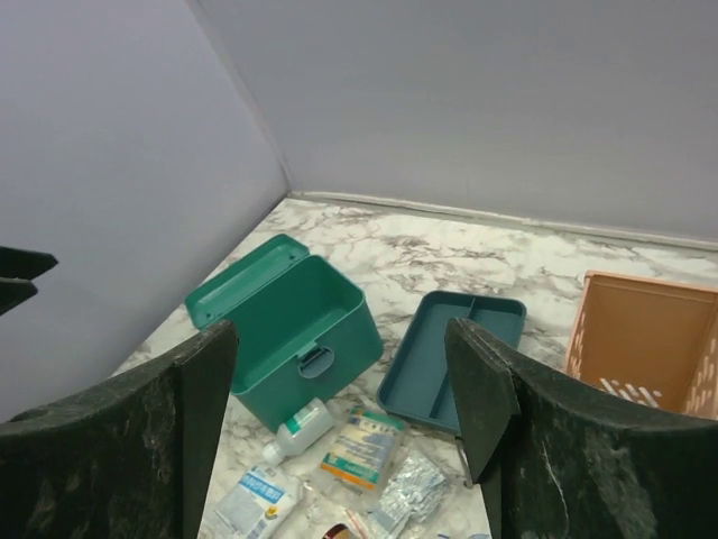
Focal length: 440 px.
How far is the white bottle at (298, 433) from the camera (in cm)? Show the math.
Actual size ≈ 10.2 cm
Opposite edges: (266, 461), (327, 408)
Size in pixels = √((327 − 266)² + (461 − 408)²) = 81 px
Depth = focal length × actual size ÷ size in pixels = 440 × 10.2 ÷ 81 = 55.4 cm
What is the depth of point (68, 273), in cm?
76.2
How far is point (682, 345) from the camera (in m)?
0.326
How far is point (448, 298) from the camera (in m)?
0.694
